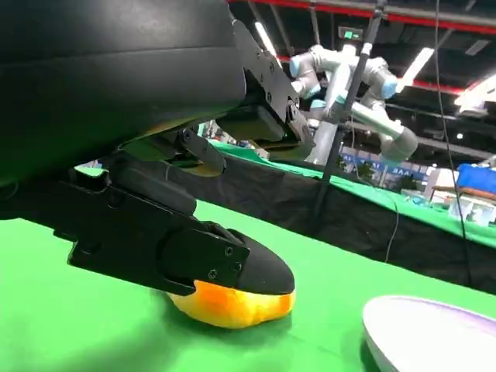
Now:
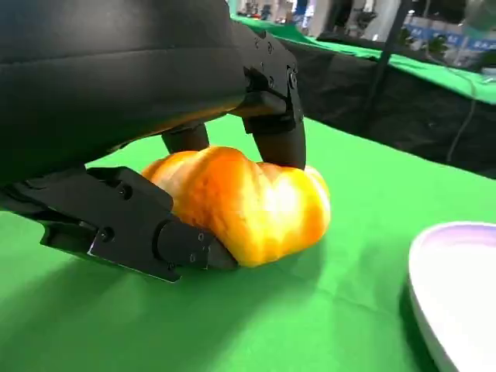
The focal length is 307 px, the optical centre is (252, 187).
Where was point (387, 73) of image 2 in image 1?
[328, 189]
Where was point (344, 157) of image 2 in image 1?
[303, 253]
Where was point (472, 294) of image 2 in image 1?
[410, 346]
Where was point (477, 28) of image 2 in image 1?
[392, 159]
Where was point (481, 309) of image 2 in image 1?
[417, 355]
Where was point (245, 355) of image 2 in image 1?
out of view
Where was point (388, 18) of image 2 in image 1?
[325, 148]
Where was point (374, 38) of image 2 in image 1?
[315, 162]
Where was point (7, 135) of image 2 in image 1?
on the gripper
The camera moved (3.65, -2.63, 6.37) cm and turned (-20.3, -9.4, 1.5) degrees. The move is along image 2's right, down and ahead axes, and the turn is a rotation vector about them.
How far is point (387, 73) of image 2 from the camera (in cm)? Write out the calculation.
Match in image 1: (328, 189)
Lens distortion: small
Corrected for the turn = (328, 189) rotated by (20.3, 9.4, -1.5) degrees = (391, 69)
Parallax in x = 391 − 387 = 4 px, too small to triangulate
Depth by eye ≈ 77.2 cm
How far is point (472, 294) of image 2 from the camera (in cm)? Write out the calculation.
Match in image 1: (410, 346)
Lens distortion: small
Corrected for the turn = (410, 346) rotated by (20.3, 9.4, -1.5) degrees = (460, 229)
Parallax in y = 229 − 294 = -65 px
Pixels from centre = 229 − 187 = 42 px
Depth = (focal length × move down − pixels from centre × move ahead) / parallax = (307 × (-2.63) − 42 × 6.37) / (-65) = (-807.41 − 267.54) / (-65) = -1074.95 / (-65) = 16.5 cm
